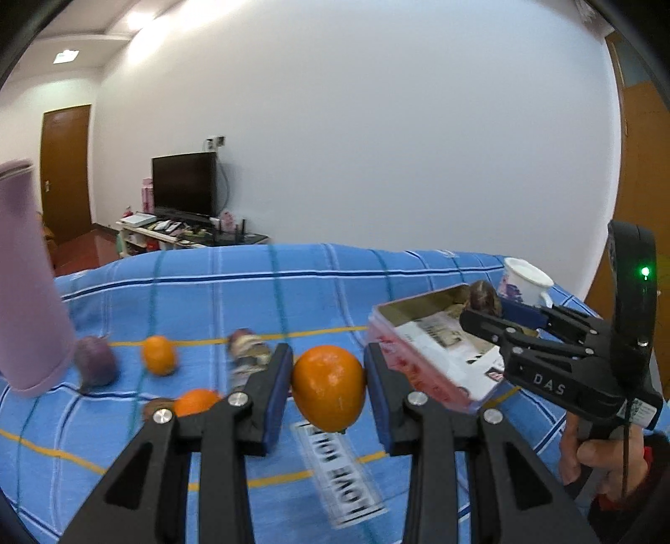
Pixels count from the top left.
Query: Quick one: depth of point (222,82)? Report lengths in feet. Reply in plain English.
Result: From the viewpoint of this photo, point (222,82) is 4.1 ft away.
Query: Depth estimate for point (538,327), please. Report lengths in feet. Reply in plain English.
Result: From the viewpoint of this photo, point (538,327) is 0.5 ft away.
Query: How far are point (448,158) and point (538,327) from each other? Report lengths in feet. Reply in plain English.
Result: Point (448,158) and point (538,327) sit about 3.8 ft from each other.
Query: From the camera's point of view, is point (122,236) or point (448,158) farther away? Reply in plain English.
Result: Measured from the camera, the farther of point (448,158) and point (122,236) is point (122,236).
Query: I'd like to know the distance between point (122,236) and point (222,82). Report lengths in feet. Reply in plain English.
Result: Straight-line distance, point (122,236) to point (222,82): 5.2 ft.
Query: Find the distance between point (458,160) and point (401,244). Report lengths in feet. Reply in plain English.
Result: In the real scene, point (458,160) and point (401,244) are separated by 1.8 ft, point to point.
